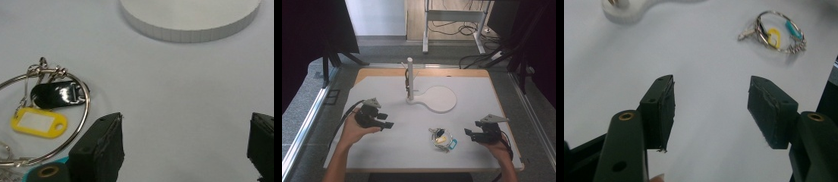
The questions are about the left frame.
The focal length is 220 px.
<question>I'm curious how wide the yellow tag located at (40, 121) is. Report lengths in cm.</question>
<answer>About 2.2 cm.</answer>
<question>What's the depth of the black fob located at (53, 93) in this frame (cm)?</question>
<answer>About 18.3 cm.</answer>
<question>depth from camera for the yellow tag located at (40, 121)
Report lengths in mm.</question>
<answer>About 178 mm.</answer>
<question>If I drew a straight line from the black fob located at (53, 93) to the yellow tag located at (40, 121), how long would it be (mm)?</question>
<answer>About 25 mm.</answer>
